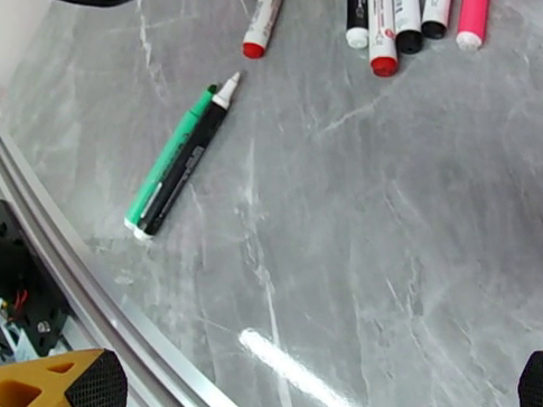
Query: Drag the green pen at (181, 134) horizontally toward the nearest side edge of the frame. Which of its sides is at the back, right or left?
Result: right
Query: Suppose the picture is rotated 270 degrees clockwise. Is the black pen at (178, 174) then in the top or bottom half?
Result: bottom
